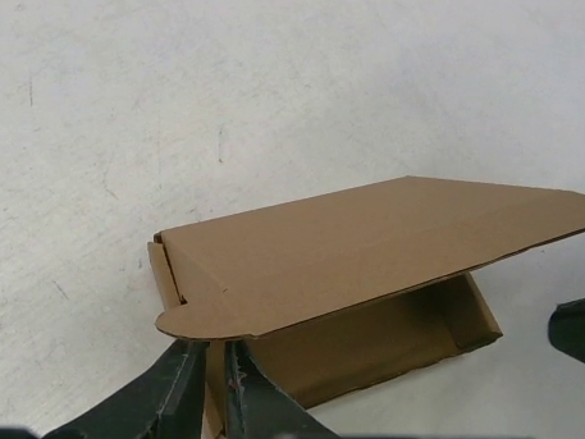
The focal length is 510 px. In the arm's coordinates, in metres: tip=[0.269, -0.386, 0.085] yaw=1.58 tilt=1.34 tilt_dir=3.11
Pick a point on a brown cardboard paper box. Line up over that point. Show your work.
Brown cardboard paper box: pixel (348, 289)
Going straight down, the gripper lands at: (213, 344)
Gap right in the image ≈ 0.029 m
Gap up in the image ≈ 0.005 m
Image right, in the arm's axes = (cos(yaw), sin(yaw)) = (cos(1.58), sin(1.58)) = (-0.009, 1.000)
Image up, in the arm's axes = (-sin(yaw), cos(yaw)) = (-1.000, -0.009)
Move = gap right × image right + gap up × image up = 0.029 × (-0.009, 1.000) + 0.005 × (-1.000, -0.009) = (-0.005, 0.029) m
Target = tip + move = (0.269, -0.386) + (-0.005, 0.029) = (0.264, -0.357) m
Distance to move = √((-0.005)² + 0.029²) = 0.029 m
Lined up before moving (within 0.02 m)? 0.029 ≥ 0.02, so no
